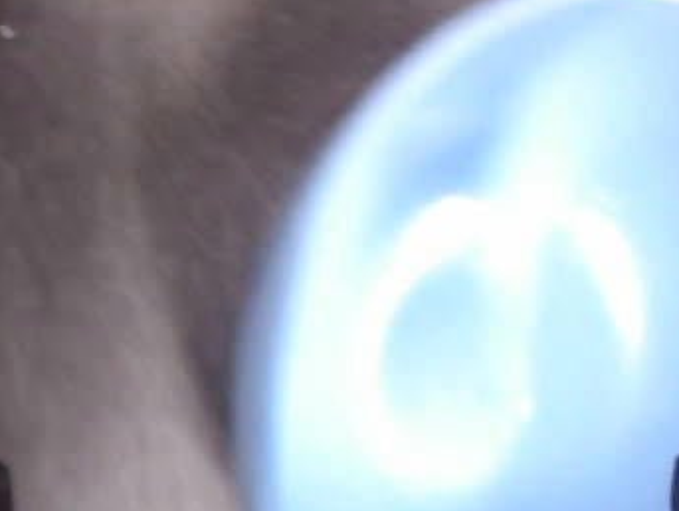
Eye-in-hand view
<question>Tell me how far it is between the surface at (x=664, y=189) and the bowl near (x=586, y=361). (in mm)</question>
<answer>40</answer>
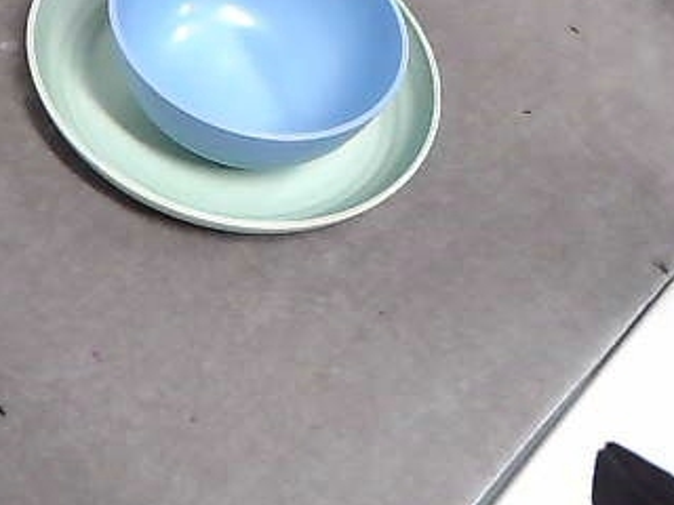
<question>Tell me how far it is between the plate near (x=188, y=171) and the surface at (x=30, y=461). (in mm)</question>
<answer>153</answer>
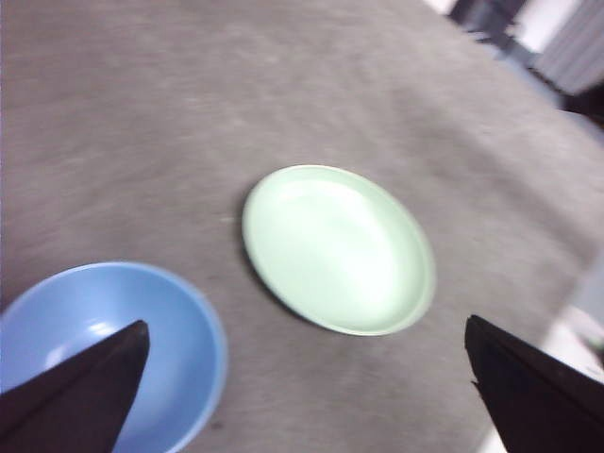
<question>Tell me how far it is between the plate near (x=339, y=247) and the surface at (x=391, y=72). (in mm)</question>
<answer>429</answer>
